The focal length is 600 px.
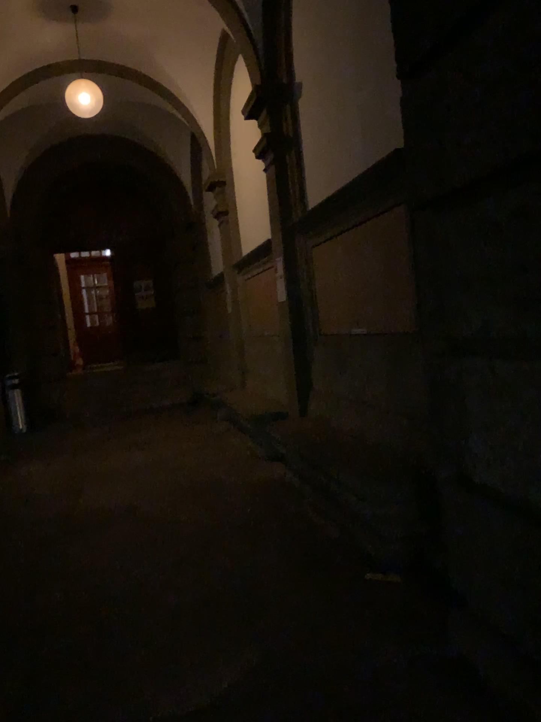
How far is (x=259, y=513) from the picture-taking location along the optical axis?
445 centimetres

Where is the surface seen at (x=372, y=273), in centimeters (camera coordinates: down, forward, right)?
(-54, 408, 69)

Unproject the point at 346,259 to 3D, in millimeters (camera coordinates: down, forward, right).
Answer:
(-692, 4457, 572)

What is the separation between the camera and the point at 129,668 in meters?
2.56

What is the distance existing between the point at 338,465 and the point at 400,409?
70 cm

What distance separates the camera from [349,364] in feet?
14.9

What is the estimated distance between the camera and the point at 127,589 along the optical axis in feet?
11.0

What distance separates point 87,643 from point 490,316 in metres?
2.31

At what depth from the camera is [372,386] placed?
13.9 ft

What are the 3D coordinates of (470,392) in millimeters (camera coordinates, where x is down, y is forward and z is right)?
(137, 2129, 711)

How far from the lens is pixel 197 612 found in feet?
9.86

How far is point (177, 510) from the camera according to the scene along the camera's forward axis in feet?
15.4

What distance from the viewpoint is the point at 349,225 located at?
4.35 metres

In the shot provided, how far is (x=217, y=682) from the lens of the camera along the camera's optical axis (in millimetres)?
2398
